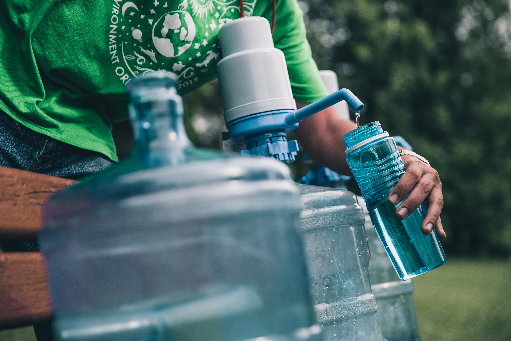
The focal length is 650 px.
Operator: How far is the manual water pump seen at <262, 91> from where the picture was taken, in cm? Number only.
Robot: 83.8
Operator: what is distance of the white ring on bottle seen at <367, 141> to the camera
(Unit: cm) Number only.
Robot: 85.7
Operator: Find the depth of the point at <311, 198>. (Unit: cm) Number only.
Robot: 95.5
